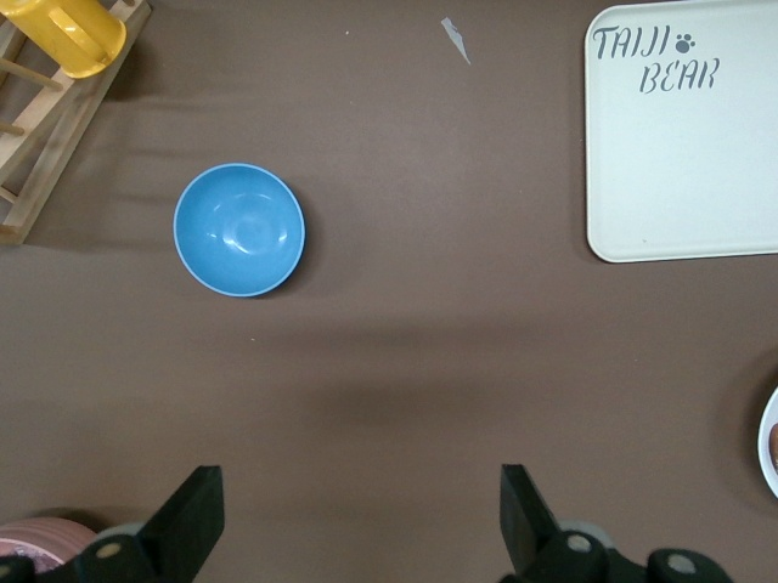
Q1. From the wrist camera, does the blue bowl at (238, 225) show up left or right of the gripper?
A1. Left

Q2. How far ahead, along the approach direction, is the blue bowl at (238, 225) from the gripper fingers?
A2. ~359 millimetres

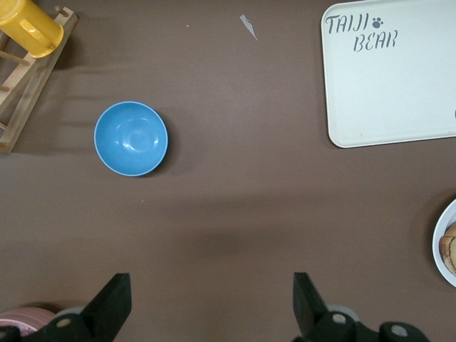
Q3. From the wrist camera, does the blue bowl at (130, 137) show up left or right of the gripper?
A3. Left

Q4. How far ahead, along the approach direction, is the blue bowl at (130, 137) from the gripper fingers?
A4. ~379 millimetres

